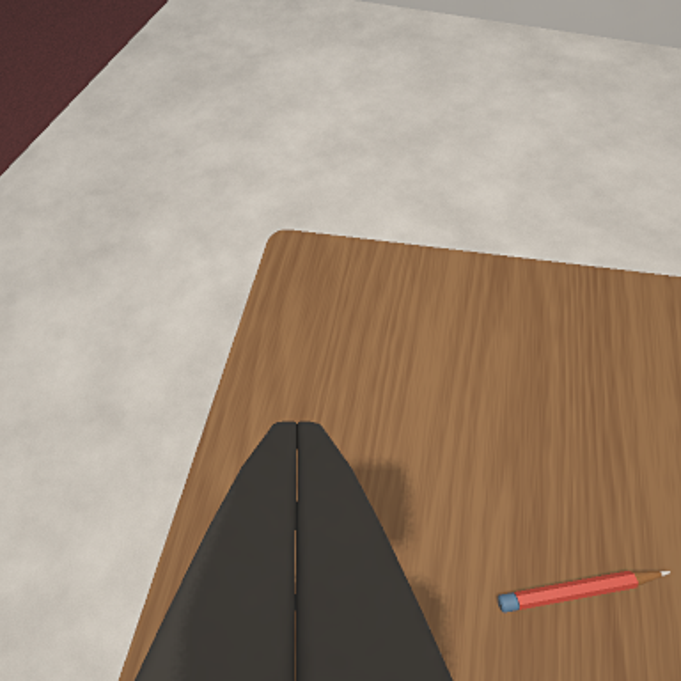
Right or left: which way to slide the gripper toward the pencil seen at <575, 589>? right
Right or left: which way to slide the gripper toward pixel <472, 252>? right
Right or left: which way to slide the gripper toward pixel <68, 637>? left
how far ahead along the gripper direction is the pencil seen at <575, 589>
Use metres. 0.124 metres
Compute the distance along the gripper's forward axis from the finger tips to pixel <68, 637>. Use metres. 0.128 metres
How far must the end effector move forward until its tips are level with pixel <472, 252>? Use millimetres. 327 millimetres
